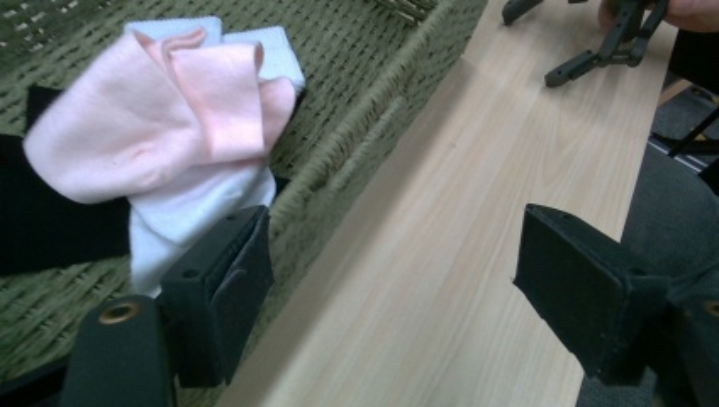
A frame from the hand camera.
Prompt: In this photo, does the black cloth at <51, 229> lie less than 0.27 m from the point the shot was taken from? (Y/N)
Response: Y

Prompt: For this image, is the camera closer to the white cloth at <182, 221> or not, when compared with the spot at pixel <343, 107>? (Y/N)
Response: Y

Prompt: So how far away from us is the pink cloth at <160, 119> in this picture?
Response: about 19.2 cm

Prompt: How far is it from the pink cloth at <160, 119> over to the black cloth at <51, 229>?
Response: about 8.9 cm

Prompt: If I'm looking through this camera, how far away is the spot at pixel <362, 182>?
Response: about 22.6 cm

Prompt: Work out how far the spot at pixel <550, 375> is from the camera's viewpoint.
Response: about 23.3 cm

